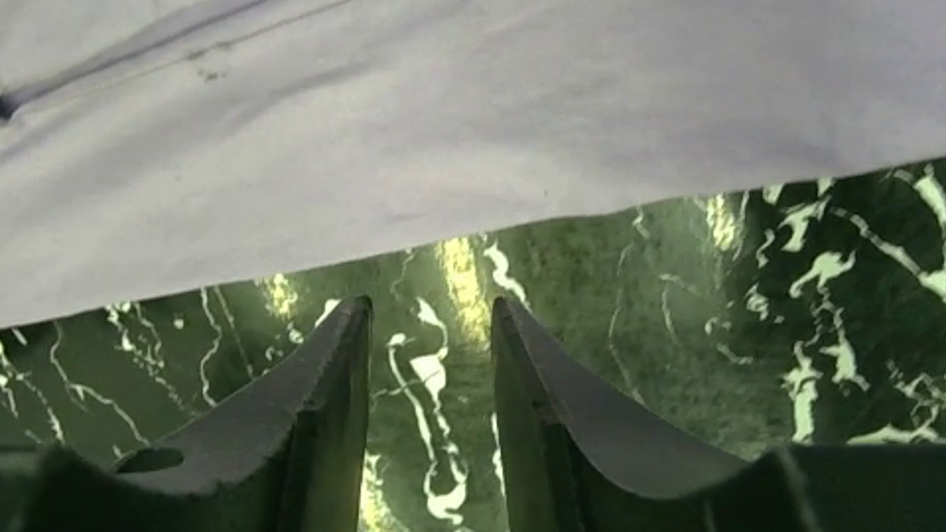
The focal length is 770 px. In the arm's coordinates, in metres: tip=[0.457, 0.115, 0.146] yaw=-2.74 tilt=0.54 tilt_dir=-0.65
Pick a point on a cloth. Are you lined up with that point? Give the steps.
Cloth: pixel (174, 14)
Where the gripper would land: (542, 127)
Offset right in the image ≈ -0.140 m
Offset up in the image ≈ 0.032 m
Image right, in the arm's axes = (cos(yaw), sin(yaw)) = (cos(-2.74), sin(-2.74)) = (-0.920, -0.391)
Image up, in the arm's axes = (-sin(yaw), cos(yaw)) = (0.391, -0.920)
Move = offset right * image right + offset up * image up = -0.140 * (-0.920, -0.391) + 0.032 * (0.391, -0.920) = (0.141, 0.025) m
Target = tip + move = (0.457, 0.115) + (0.141, 0.025) = (0.598, 0.140) m
Distance to move = sqrt(0.141^2 + 0.025^2) = 0.143 m
Lined up (within 0.02 m)? 0.143 >= 0.02, so no
